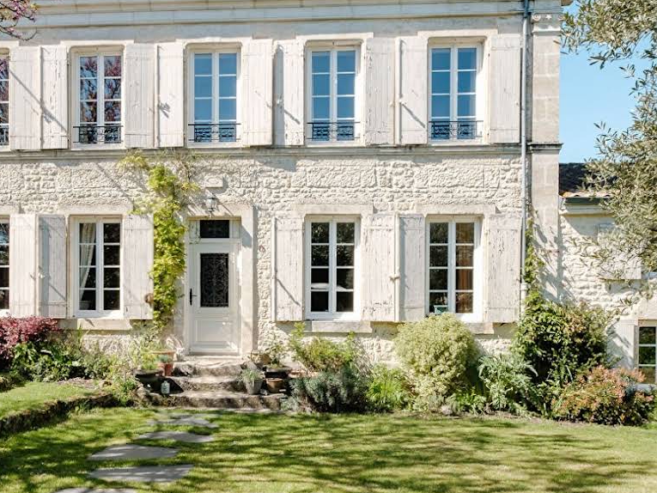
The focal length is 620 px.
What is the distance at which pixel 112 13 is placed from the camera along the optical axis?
393 inches

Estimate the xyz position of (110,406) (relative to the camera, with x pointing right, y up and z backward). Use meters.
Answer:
(-2.91, -2.13, -7.86)

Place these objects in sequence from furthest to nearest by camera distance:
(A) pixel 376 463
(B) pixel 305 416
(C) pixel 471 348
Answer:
(C) pixel 471 348, (B) pixel 305 416, (A) pixel 376 463

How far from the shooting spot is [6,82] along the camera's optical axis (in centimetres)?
995

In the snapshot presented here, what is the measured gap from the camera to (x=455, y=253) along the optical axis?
33.5ft

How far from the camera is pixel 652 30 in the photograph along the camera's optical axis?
16.1ft

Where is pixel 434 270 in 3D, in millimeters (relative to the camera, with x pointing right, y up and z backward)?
(1650, -393, -10153)

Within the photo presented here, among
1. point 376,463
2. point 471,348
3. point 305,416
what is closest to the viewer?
point 376,463

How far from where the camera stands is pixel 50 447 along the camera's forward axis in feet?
17.6

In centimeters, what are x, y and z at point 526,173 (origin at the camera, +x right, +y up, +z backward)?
(300, 110, -1013)

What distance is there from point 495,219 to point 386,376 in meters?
2.96

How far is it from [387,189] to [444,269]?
1554 millimetres

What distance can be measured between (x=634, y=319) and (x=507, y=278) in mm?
1974

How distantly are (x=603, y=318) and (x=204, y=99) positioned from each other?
702 centimetres

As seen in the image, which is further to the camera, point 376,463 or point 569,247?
point 569,247

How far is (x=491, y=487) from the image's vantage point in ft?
16.1

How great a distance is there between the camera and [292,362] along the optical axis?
946 centimetres

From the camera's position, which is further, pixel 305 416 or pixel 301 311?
pixel 301 311

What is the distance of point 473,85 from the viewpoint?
10.4 m

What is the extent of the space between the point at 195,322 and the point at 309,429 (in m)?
3.48

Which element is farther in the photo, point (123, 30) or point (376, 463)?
point (123, 30)

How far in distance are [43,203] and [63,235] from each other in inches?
25.9

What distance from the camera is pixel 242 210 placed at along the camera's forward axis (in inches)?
387
